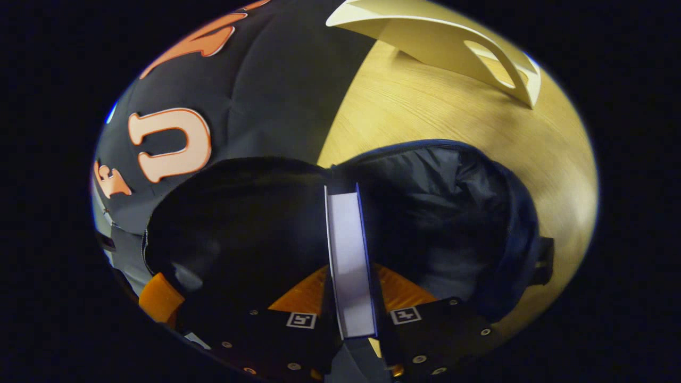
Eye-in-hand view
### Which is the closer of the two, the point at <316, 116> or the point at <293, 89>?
the point at <293, 89>

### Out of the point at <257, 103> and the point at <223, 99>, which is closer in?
the point at <223, 99>

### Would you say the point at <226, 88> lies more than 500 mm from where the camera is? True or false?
false

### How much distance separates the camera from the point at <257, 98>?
319 mm

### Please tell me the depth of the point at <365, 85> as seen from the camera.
328 mm

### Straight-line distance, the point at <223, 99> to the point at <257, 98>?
93 mm

